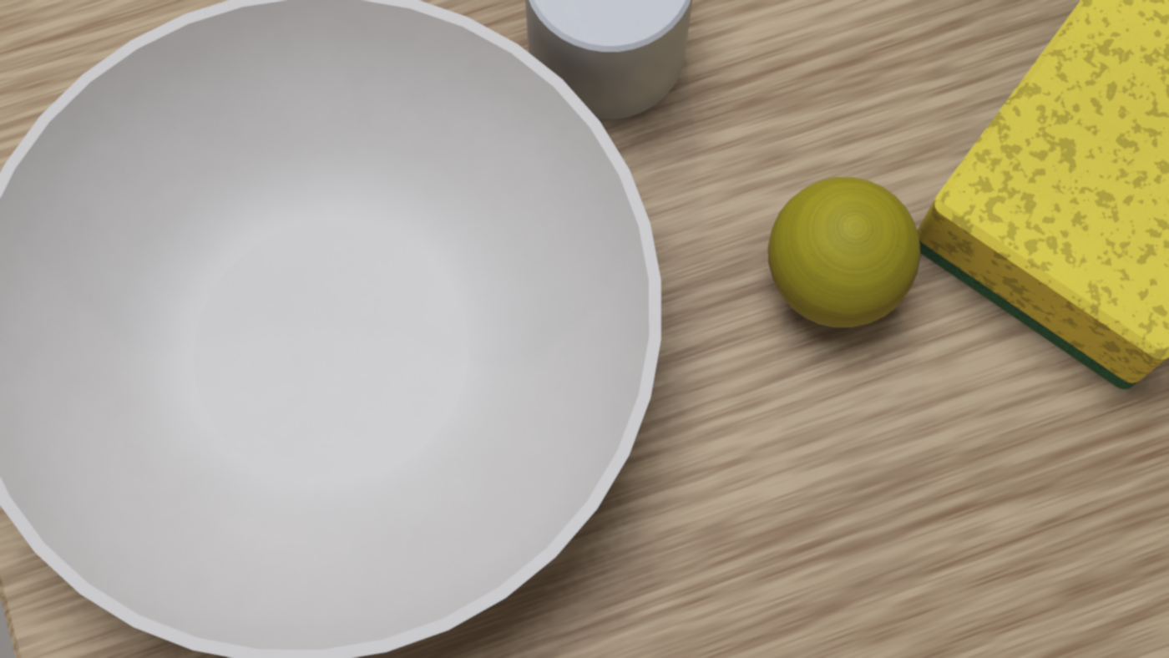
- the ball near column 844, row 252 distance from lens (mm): 435
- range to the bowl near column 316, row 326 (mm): 466
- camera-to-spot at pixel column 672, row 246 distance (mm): 477
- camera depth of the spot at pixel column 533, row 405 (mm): 452
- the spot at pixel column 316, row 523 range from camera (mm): 449
